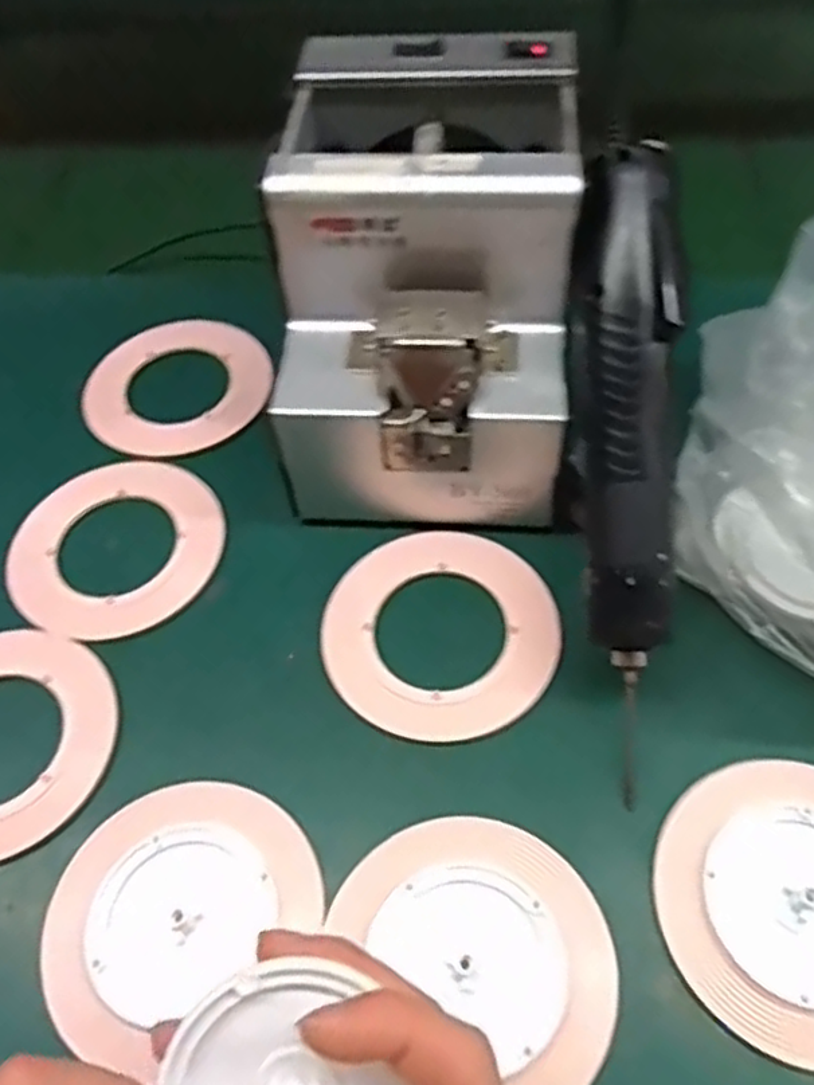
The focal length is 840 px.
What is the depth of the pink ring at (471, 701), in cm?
37.4
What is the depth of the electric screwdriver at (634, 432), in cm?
33.2
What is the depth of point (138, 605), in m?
0.407
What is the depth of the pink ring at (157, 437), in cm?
47.1
